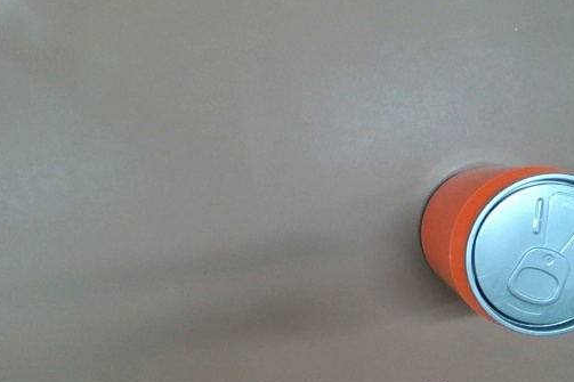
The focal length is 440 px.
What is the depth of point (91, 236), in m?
0.675
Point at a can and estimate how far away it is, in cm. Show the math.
Pixel: (530, 243)
Edges: (526, 167), (526, 333)
Span in pixels = 333 - 167 = 166 px
Real span ≈ 17.3 cm
Distance = focal length * real span / span in pixels = 440 * 17.3 / 166 = 45.9 cm
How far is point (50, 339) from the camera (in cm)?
70.1
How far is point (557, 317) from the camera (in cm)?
45.4
